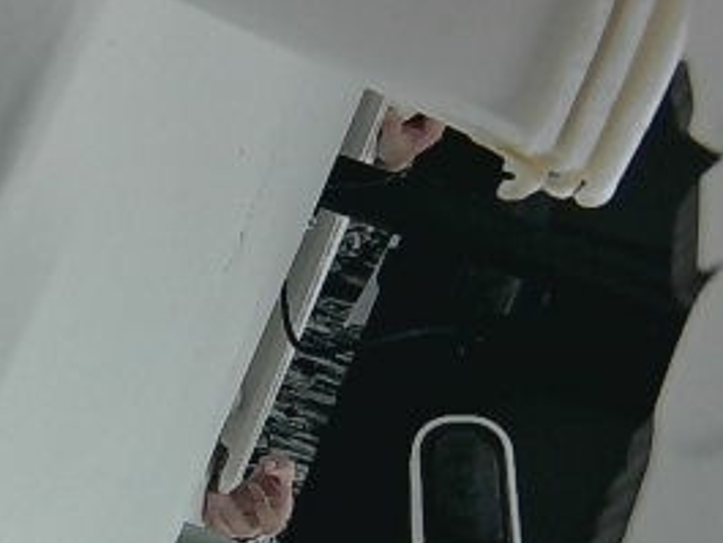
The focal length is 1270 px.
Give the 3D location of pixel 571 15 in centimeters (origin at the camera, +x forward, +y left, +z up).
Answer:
(20.3, -3.1, 3.8)

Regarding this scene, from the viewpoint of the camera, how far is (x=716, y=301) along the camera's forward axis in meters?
0.095

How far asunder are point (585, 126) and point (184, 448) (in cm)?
37.3

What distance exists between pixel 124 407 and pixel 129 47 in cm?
15.2

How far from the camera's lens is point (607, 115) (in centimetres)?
21.1

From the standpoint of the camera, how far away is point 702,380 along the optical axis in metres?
0.092

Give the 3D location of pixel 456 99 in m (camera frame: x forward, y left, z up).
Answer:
(0.217, -0.015, 0.028)

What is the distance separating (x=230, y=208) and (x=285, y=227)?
113 millimetres

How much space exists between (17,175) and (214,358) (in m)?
0.274

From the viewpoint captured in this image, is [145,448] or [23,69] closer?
[23,69]

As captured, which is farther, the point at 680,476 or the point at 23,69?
the point at 23,69

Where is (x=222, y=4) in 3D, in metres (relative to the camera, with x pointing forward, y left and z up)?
(0.231, 0.025, 0.047)

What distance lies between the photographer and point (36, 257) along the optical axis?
305 millimetres

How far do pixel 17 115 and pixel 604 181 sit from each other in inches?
4.88

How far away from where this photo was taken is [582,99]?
0.209 meters

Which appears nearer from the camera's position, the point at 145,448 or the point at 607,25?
the point at 607,25

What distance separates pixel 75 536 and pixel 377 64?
259 millimetres

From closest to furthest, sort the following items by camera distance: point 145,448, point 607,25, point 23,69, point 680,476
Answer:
point 680,476
point 607,25
point 23,69
point 145,448

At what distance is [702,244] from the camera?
0.322 ft

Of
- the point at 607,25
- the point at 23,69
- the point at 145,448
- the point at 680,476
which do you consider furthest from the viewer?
the point at 145,448

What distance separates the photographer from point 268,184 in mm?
529

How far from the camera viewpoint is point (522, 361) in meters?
0.869

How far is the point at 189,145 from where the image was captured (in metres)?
0.403
